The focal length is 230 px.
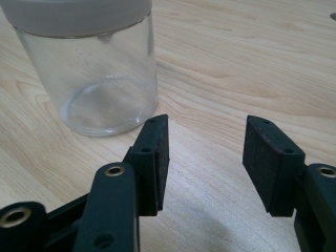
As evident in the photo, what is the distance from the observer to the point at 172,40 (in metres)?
0.27

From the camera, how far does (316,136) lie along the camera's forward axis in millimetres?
164

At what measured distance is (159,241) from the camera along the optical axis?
4.66 inches

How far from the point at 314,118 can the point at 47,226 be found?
192 millimetres

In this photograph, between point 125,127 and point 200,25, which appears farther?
point 200,25

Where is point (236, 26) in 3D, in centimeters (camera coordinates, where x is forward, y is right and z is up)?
(30.0, 9.3, 13.4)

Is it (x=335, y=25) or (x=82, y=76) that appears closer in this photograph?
(x=82, y=76)

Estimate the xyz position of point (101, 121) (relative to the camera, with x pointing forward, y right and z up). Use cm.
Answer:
(16.0, -4.5, 0.3)

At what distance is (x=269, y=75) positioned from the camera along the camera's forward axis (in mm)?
220

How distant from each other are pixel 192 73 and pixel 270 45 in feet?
0.37

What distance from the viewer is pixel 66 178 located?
0.15m

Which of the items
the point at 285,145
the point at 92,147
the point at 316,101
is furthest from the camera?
the point at 316,101

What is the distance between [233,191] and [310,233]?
0.239 ft

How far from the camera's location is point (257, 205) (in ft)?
0.42

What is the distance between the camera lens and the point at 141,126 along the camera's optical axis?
0.18 meters

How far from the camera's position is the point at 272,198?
76 mm
